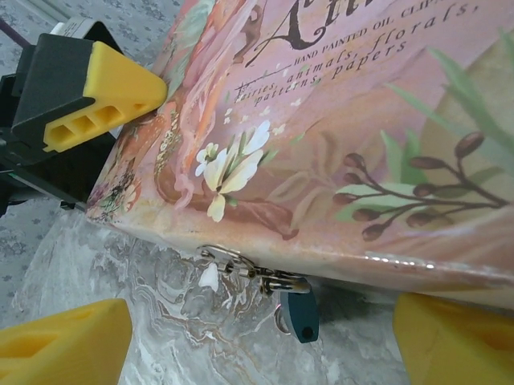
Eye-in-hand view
### Which direction in the image, down or up, should the pink illustrated box at column 337, row 120 be moved toward the padlock at column 299, row 313?
down

### Answer farther or closer: relative to the camera, which way must the pink illustrated box at column 337, row 120 move to reach the padlock at column 299, row 313?
farther

### is the gripper left of the pink illustrated box at column 337, row 120? Return a boolean.
true

### Is the padlock at column 299, row 313 right or left of the gripper's fingertips from this viewpoint?
right

